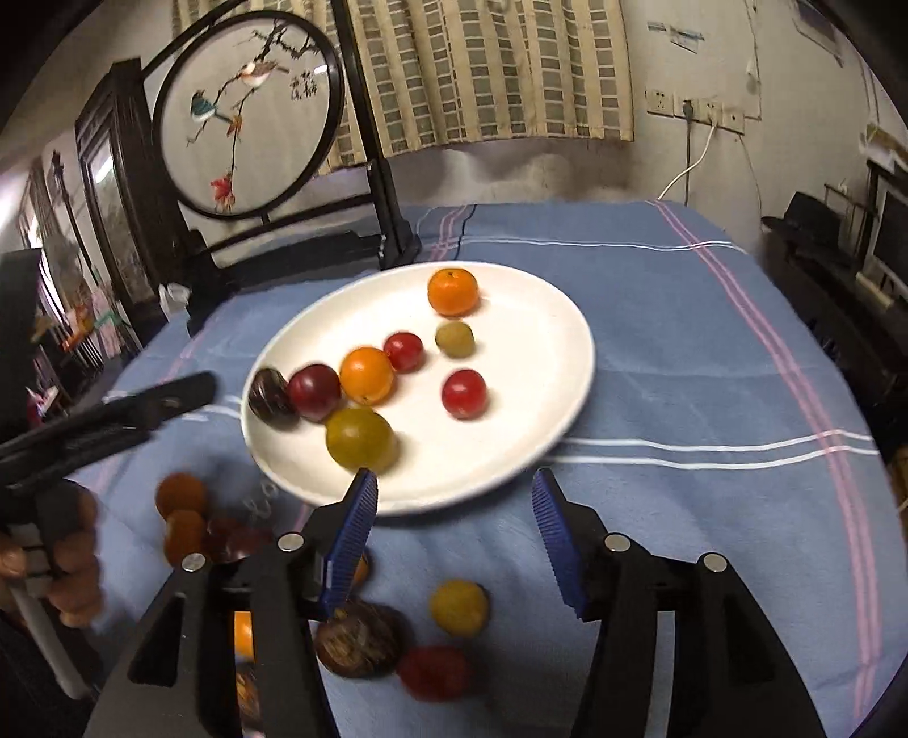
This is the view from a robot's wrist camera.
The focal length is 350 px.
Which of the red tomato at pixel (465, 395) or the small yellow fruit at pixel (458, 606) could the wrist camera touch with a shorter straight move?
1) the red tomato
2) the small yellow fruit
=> 2
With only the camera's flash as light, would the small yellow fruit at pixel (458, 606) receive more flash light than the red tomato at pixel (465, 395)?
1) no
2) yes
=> 2
